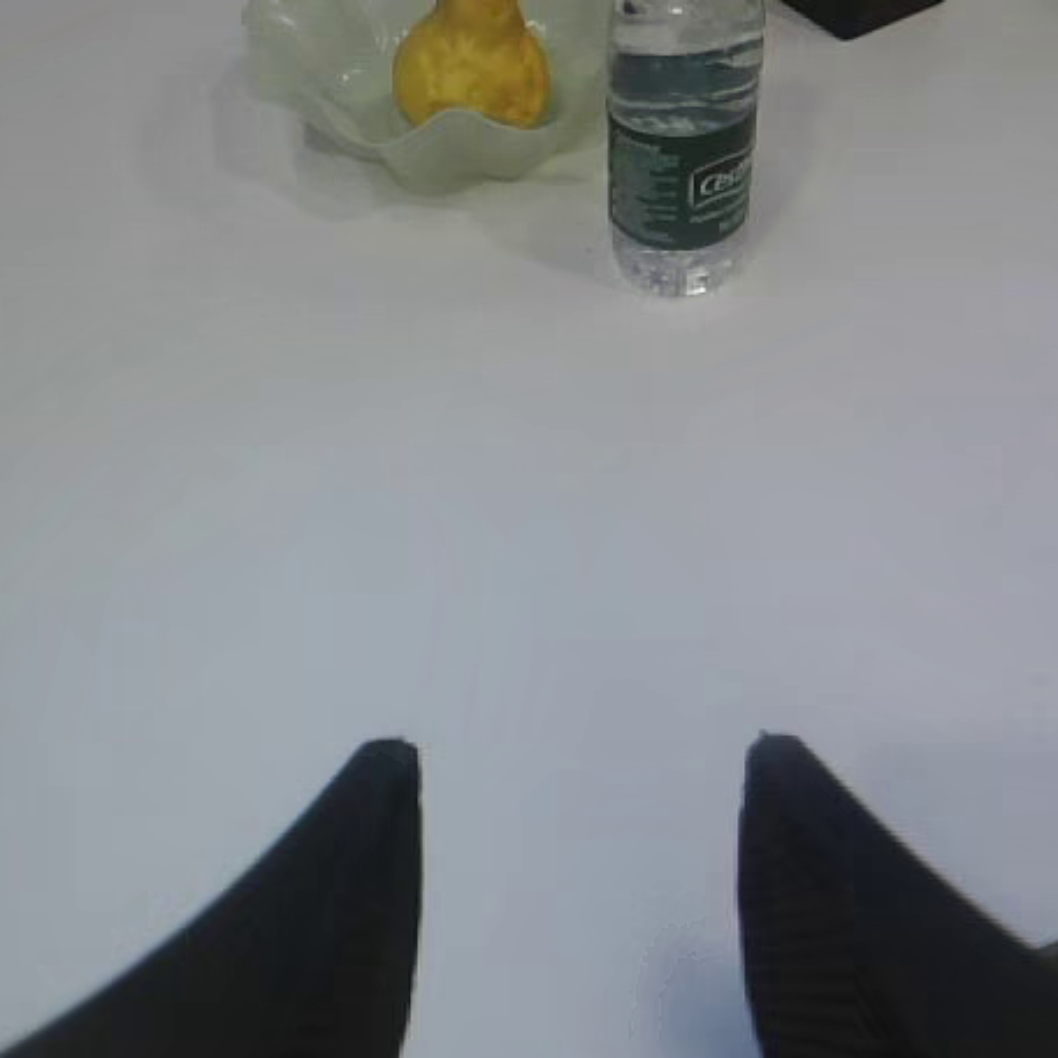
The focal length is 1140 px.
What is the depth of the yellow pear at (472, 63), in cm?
55.1
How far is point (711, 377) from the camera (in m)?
0.473
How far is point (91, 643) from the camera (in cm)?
41.1
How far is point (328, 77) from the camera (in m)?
0.609
